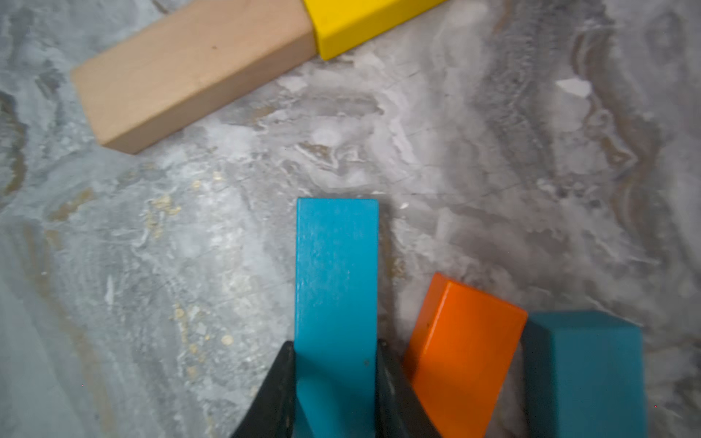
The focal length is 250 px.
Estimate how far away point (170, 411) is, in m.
0.103
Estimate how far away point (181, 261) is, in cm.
10.3
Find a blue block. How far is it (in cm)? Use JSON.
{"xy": [337, 224], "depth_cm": 8.3}
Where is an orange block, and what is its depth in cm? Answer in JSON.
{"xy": [466, 335], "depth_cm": 8.2}
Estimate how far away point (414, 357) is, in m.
0.087
